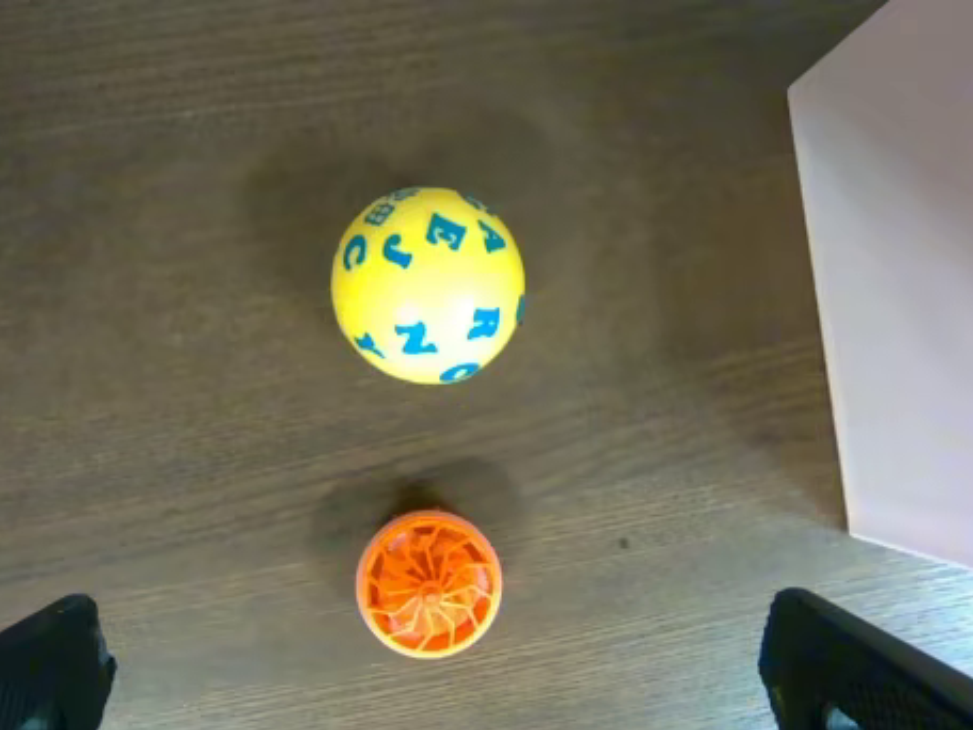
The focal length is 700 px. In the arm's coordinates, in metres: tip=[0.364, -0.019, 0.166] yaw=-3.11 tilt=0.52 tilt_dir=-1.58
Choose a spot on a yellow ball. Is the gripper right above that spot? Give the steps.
Yellow ball: at (427, 282)
Spot straight below the gripper: (429, 508)
Offset right in the image ≈ -0.002 m
Offset up in the image ≈ 0.072 m
Image right, in the arm's axes = (cos(yaw), sin(yaw)) = (cos(-3.11), sin(-3.11)) = (-1.000, -0.032)
Image up, in the arm's axes = (-sin(yaw), cos(yaw)) = (0.032, -1.000)
Move = offset right × image right + offset up × image up = -0.002 × (-1.000, -0.032) + 0.072 × (0.032, -1.000) = (0.004, -0.072) m
Target = tip + move = (0.364, -0.019) + (0.004, -0.072) = (0.368, -0.091) m
Length of the move = √(0.004² + (-0.072)²) = 0.072 m
Lined up (within 0.02 m)? 0.072 ≥ 0.02, so no
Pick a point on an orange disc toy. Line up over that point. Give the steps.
Orange disc toy: at (429, 581)
Spot straight below the gripper: (429, 508)
Offset right in the image ≈ 0.000 m
Offset up in the image ≈ -0.024 m
Image right, in the arm's axes = (cos(yaw), sin(yaw)) = (cos(-3.11), sin(-3.11)) = (-1.000, -0.032)
Image up, in the arm's axes = (-sin(yaw), cos(yaw)) = (0.032, -1.000)
Move = offset right × image right + offset up × image up = 0.000 × (-1.000, -0.032) + (-0.024) × (0.032, -1.000) = (-0.001, 0.024) m
Target = tip + move = (0.364, -0.019) + (-0.001, 0.024) = (0.363, 0.005) m
Length of the move = √((-0.001)² + 0.024²) = 0.024 m
Lined up before moving (within 0.02 m)? 0.024 ≥ 0.02, so no
